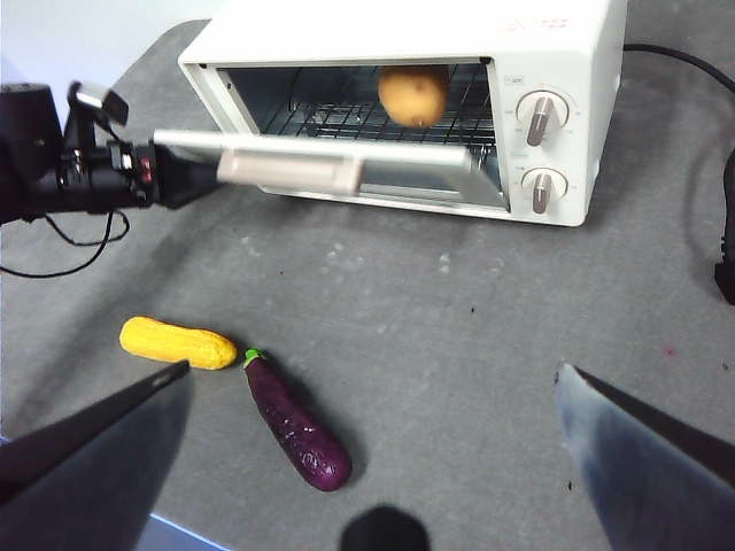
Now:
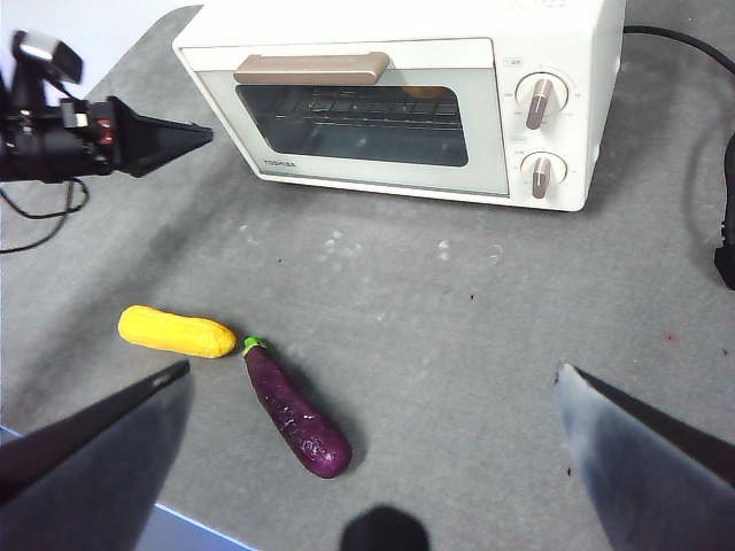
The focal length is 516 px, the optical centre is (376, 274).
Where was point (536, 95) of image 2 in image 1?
[537, 113]
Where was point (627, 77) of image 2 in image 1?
[627, 94]
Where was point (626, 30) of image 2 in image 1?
[626, 48]
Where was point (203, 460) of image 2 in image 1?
[203, 473]
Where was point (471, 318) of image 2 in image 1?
[472, 331]
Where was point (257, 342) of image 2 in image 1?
[258, 354]
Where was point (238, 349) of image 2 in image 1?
[239, 361]
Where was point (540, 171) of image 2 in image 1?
[541, 187]
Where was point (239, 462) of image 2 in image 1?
[239, 474]
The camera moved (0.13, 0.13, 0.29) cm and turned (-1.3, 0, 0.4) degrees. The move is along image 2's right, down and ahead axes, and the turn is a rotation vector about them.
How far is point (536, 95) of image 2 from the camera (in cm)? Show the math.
Match in image 1: (537, 113)
Lens distortion: small
Without the rotation = (537, 113) rotated by (1.3, 0, -0.4) degrees = (537, 99)
Shift in y = 99 − 95 = 4 px, too small to triangulate
Estimated depth ≈ 36.2 cm
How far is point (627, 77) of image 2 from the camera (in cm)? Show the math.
Match in image 1: (627, 94)
Lens distortion: small
Without the rotation = (627, 94) rotated by (1.3, 0, -0.4) degrees = (628, 79)
Shift in y = 79 − 77 = 2 px, too small to triangulate
Estimated depth ≈ 57.4 cm
